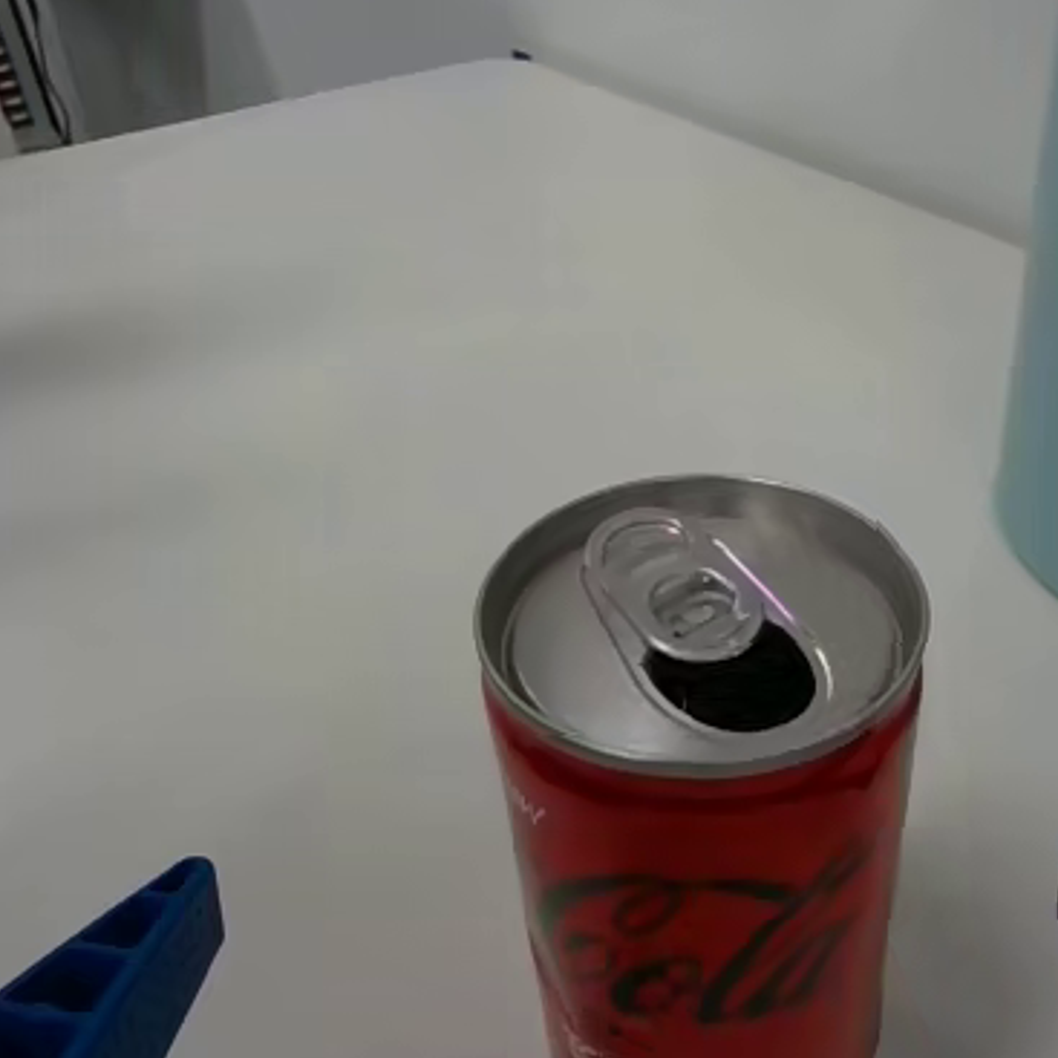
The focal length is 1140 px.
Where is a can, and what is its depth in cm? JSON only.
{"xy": [704, 840], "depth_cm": 11.9}
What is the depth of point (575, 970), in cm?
14.2
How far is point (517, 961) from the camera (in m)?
0.214
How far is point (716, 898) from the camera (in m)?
0.124
